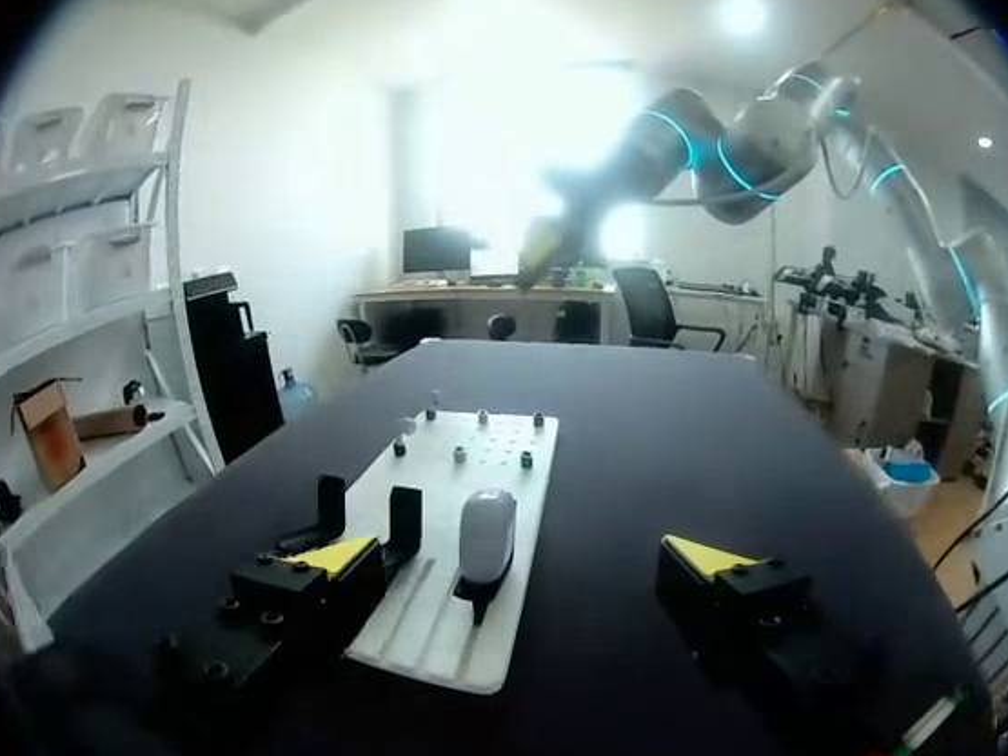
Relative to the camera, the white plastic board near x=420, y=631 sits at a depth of 0.168 meters.
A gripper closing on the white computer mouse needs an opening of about 0.025 meters.
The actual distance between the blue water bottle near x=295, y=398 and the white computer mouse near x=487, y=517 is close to 1.775 meters.
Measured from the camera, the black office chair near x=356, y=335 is 1.891 meters away.
